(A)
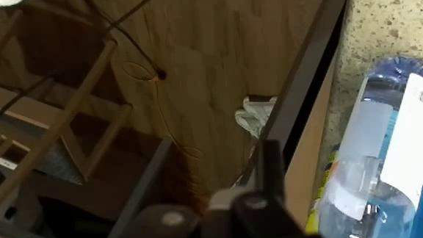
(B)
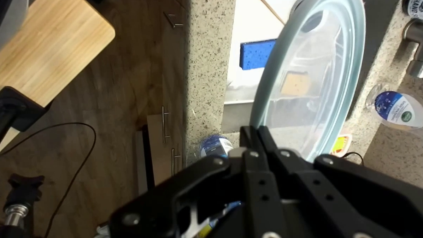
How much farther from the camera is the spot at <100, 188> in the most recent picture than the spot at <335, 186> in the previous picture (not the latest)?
128 cm
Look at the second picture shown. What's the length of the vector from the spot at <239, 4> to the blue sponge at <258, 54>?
14 cm
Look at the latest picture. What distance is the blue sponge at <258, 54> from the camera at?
72 cm
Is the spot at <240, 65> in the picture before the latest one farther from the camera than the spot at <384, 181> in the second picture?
Yes
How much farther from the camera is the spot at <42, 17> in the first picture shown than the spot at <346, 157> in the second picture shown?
160 cm
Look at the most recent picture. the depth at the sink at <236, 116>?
73 cm
